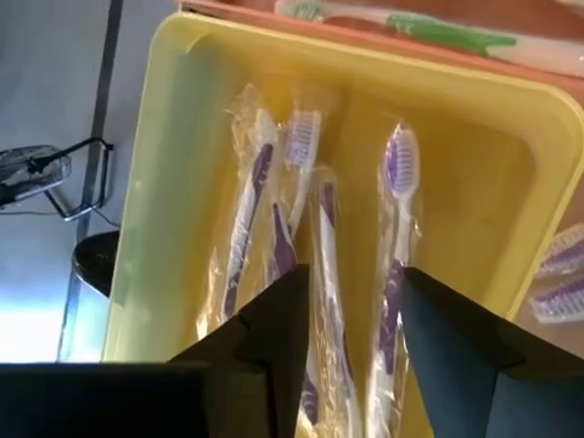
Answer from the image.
Question: depth of the spot at (x=278, y=232)
(Unit: millimeters)
Answer: 217 mm

Question: depth of the spot at (x=381, y=23)
(Unit: millimeters)
Answer: 182 mm

Question: depth of the spot at (x=269, y=161)
(Unit: millimeters)
Answer: 205 mm

Question: depth of the spot at (x=344, y=105)
(Unit: millimeters)
Answer: 204 mm

Question: depth of the spot at (x=492, y=309)
(Unit: millimeters)
Answer: 175 mm

